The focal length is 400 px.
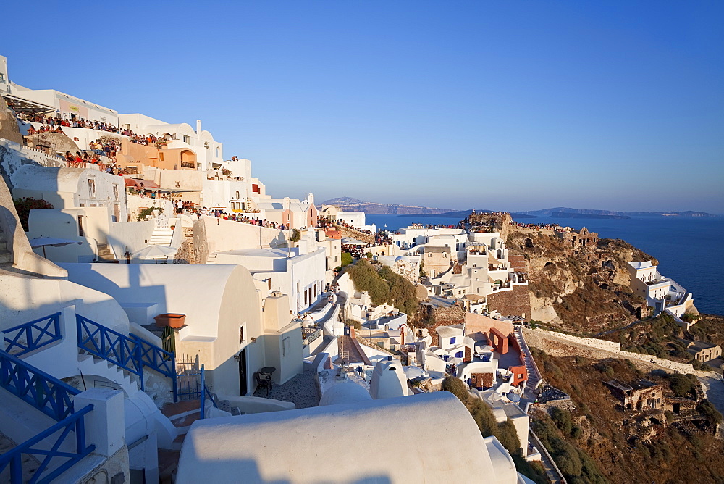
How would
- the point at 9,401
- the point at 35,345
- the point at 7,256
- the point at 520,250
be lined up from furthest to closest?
the point at 520,250, the point at 7,256, the point at 35,345, the point at 9,401

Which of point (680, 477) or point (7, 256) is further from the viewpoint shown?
point (680, 477)

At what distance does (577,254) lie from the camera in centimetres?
5147

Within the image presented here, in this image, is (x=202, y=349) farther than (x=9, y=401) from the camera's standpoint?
Yes

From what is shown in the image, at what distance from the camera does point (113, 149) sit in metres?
26.7

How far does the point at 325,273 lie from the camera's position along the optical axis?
891 inches

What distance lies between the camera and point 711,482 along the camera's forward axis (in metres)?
21.6

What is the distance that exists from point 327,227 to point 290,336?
2384 centimetres

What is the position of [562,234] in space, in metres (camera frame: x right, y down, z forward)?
(27.65, -1.05, 55.38)

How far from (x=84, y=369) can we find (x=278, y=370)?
613cm

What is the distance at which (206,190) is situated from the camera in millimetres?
27516

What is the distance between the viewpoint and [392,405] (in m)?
4.67

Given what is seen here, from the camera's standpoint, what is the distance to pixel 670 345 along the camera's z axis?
1433 inches

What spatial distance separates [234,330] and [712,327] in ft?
160

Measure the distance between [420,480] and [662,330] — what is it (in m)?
44.9

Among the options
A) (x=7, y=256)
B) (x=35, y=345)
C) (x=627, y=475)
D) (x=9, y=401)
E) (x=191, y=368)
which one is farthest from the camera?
(x=627, y=475)

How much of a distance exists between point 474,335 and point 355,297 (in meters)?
9.68

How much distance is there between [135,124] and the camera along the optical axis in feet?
125

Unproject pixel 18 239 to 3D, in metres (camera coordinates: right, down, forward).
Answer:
(-5.56, -0.04, 6.51)

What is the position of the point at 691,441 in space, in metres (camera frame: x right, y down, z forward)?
(19.95, 12.09, 24.39)

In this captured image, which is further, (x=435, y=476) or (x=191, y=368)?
(x=191, y=368)

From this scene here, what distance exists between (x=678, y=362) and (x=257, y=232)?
33.4 metres

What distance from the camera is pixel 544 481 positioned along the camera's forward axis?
1355cm
